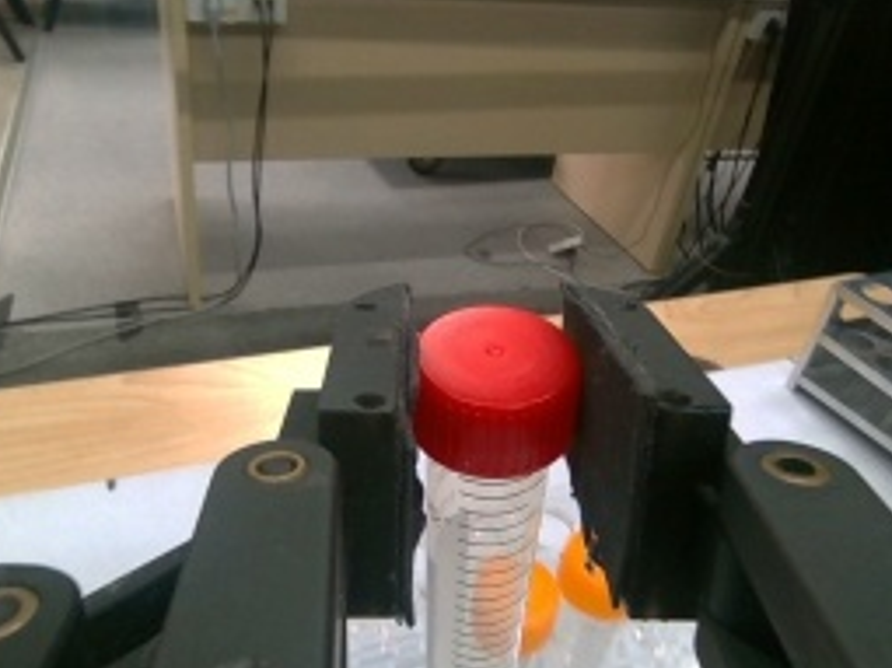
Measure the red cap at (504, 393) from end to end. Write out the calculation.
Real size ≈ 1.9 cm
Endpoints: (420, 386), (574, 399)
Size in pixels = √((574 − 420)² + (399 − 386)²) = 155 px
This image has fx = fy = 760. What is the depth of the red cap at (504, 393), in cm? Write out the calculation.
Distance from the camera = focal length × real size ÷ size in pixels = 760 × 1.9 ÷ 155 = 9.3 cm
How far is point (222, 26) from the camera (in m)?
1.31
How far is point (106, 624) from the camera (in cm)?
6.7
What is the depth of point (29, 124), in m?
2.40
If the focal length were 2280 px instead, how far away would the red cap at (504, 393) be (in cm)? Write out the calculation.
Distance from the camera = focal length × real size ÷ size in pixels = 2280 × 1.9 ÷ 155 = 27.9 cm
